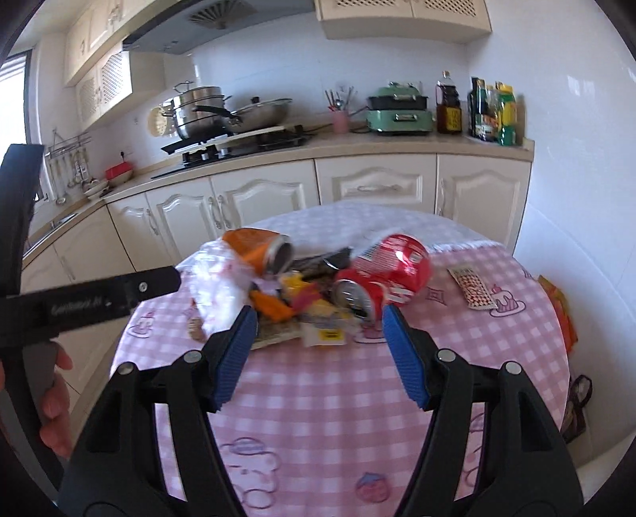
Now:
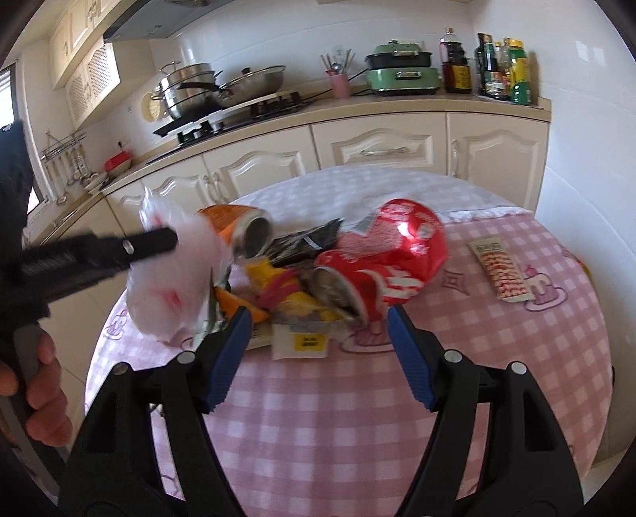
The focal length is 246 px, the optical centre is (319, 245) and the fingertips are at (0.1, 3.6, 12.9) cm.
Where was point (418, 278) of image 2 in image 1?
[410, 290]
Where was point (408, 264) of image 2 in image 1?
[403, 280]
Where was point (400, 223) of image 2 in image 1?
[396, 252]
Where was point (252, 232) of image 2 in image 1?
[279, 254]
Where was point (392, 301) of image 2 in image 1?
[393, 304]
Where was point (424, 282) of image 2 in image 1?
[414, 293]
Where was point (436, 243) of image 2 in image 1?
[423, 267]
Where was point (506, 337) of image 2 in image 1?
[475, 333]
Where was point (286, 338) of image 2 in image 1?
[312, 332]
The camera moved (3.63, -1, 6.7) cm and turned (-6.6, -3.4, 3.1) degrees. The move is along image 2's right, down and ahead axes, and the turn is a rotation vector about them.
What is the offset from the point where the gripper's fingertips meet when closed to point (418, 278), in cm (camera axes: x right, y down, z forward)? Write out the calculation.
Match in image 1: (410, 290)
Lens distortion: small
Corrected for the turn = (410, 290) rotated by (6.6, 3.4, -3.1) degrees = (427, 257)
Disparity in y = 257 - 278 = -21 px
Pixels from centre = 257 - 245 = 12 px
Depth = (focal length × move down - pixels from centre × move ahead) / disparity = (246 × (-1) - 12 × 6.7) / (-21) = (-246 - 80.4) / (-21) = -326.4 / (-21) = 15.5 cm
Right of the camera ≈ 6.7 cm
Down from the camera ≈ 2.2 cm
Offset = (right, down, depth) - fingertips = (6.7, 2.2, 15.5) - (0.1, 3.6, 12.9) = (6.6, -1.4, 2.6) cm
Between the fingers? no
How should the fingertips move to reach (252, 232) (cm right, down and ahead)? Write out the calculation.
Match in image 1: (279, 254)
Lens distortion: small
Corrected for the turn = (279, 254) rotated by (6.6, 3.4, -3.1) degrees = (294, 227)
Disparity in x = 294 - 252 = 42 px
Pixels from centre = 294 - 319 = -25 px
Depth = (focal length × move right - pixels from centre × move ahead) / disparity = (246 × 3.63 - (-25) × 6.7) / 42 = (892.98 - (-167.5)) / 42 = 1060.48 / 42 = 25.2 cm
Right of the camera ≈ -7.1 cm
Down from the camera ≈ -1.3 cm
Offset = (right, down, depth) - fingertips = (-7.1, -1.3, 25.2) - (0.1, 3.6, 12.9) = (-7.2, -4.9, 12.3) cm
Between the fingers? no
